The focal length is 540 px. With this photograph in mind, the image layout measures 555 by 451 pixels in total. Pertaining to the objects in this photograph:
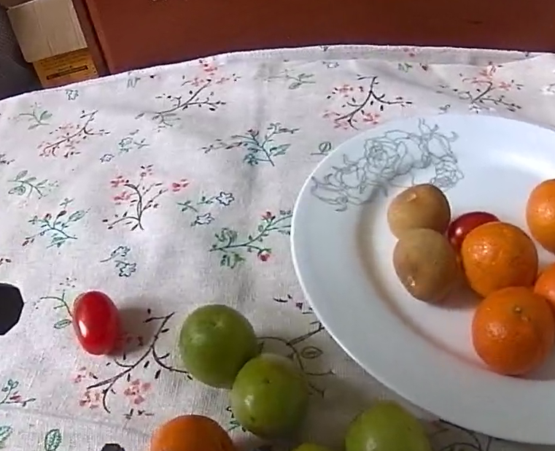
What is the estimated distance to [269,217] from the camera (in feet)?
0.91

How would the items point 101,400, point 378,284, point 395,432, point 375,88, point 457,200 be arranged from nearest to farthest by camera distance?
point 395,432, point 101,400, point 378,284, point 457,200, point 375,88

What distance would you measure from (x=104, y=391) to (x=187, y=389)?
3.6 centimetres

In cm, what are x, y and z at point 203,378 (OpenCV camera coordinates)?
(-2.7, 5.6, 19.4)

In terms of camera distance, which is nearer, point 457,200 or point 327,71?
point 457,200

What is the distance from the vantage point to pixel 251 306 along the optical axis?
0.23 metres

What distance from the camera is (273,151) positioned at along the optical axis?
321 mm

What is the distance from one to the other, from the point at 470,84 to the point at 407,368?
251 millimetres

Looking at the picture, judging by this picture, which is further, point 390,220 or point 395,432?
point 390,220

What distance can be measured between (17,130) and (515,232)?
358mm

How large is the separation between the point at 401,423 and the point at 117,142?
0.887 feet

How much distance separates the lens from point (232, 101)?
369 millimetres

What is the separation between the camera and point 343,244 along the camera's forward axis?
0.794 ft

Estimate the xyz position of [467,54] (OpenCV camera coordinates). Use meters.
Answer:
(0.144, -0.131, 0.377)

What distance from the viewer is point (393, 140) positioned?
0.30 meters

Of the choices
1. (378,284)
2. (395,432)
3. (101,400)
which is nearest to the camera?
(395,432)

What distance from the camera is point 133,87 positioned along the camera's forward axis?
40.1cm

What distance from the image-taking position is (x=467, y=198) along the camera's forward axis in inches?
10.56

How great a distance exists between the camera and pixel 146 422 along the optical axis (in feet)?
0.64

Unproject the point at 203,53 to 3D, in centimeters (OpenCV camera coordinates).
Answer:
(-5.3, -13.6, 40.9)

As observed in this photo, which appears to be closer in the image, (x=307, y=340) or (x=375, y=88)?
(x=307, y=340)

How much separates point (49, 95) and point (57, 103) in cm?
1.7

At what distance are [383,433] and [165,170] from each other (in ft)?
0.70
